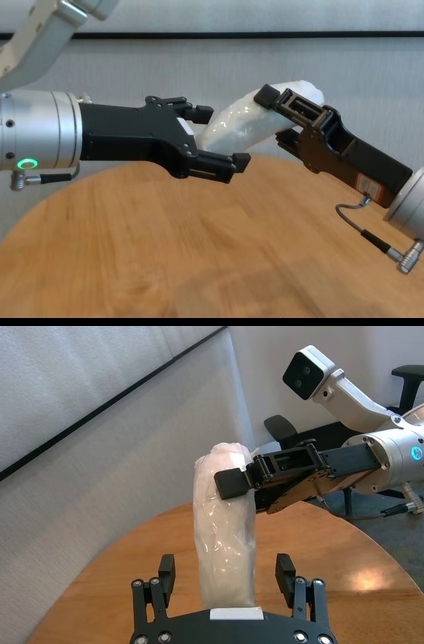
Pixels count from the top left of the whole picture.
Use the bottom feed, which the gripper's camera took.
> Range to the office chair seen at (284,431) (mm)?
The camera is 1033 millimetres from the office chair seen at (284,431).
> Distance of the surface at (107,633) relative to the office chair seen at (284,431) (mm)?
Roughly 901 millimetres.
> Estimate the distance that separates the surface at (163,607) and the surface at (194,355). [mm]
About 913 millimetres, straight-line.
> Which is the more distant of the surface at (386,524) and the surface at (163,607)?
Farther: the surface at (386,524)
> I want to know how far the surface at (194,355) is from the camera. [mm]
It's roughly 884 millimetres from the lens.
